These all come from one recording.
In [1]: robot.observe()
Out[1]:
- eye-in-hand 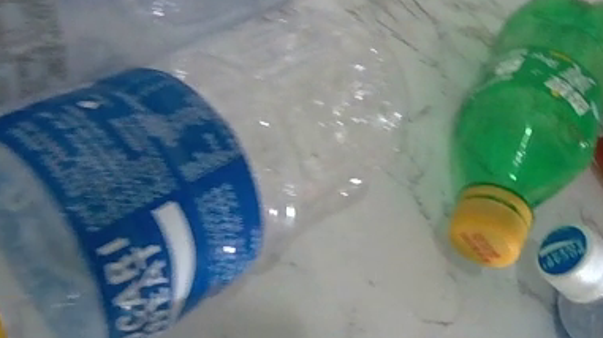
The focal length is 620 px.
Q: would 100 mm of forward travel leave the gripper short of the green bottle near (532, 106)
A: Yes.
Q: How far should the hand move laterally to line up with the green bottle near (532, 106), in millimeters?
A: right by 91
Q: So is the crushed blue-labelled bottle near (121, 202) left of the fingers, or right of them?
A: left
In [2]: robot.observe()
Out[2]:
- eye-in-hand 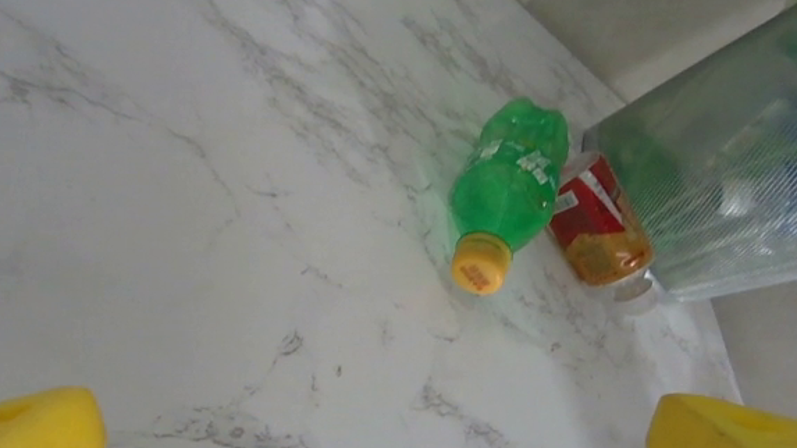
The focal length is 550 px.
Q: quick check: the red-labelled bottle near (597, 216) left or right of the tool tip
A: right
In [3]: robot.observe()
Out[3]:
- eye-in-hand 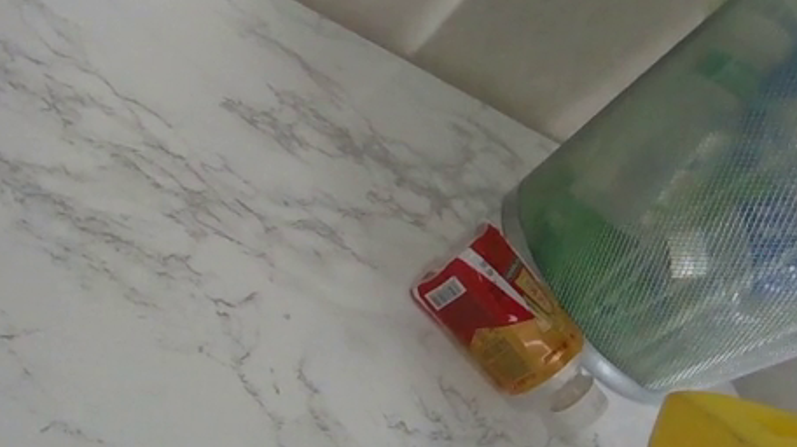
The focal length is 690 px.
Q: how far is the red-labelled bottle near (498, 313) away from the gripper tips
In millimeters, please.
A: 321
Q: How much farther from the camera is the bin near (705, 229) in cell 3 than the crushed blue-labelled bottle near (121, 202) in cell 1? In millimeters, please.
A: 298
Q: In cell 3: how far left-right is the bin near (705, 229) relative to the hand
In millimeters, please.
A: right by 247
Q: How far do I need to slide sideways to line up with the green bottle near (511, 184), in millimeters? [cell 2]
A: right by 77
